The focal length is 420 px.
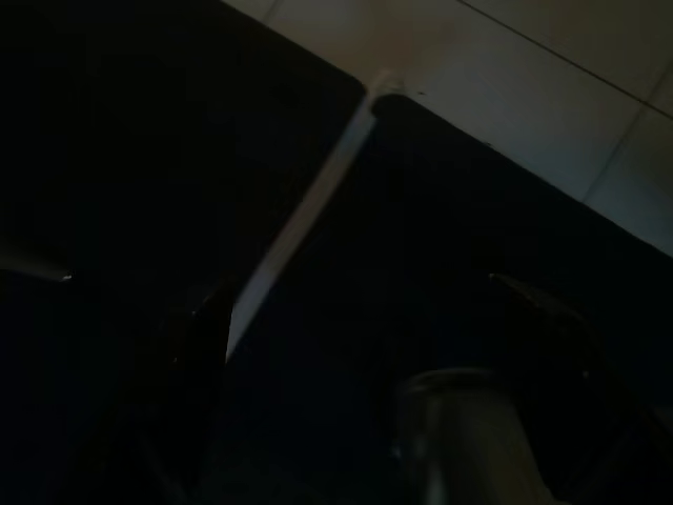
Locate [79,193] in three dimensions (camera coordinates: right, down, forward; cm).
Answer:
(-41.1, -9.2, 66.3)

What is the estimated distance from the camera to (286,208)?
640 millimetres

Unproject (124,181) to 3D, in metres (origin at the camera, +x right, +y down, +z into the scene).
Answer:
(-0.336, -0.110, 0.660)

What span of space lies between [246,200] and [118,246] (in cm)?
21.5

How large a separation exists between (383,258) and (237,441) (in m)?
0.34

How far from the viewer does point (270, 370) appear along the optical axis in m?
0.62

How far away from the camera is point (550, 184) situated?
2.027ft

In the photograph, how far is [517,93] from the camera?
2.068 feet

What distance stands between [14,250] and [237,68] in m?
0.40

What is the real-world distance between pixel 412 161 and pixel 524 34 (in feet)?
0.85

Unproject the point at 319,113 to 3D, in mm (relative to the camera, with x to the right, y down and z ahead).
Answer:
(-29, -211, 645)

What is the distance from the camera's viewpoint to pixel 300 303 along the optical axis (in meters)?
0.63

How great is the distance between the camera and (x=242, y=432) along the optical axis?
24.34 inches

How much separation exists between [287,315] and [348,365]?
0.382 ft

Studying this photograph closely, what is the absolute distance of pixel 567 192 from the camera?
61.6cm

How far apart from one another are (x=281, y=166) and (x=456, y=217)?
10.79 inches

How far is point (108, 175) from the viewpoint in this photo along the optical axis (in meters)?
0.66

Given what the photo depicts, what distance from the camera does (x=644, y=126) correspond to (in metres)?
0.62
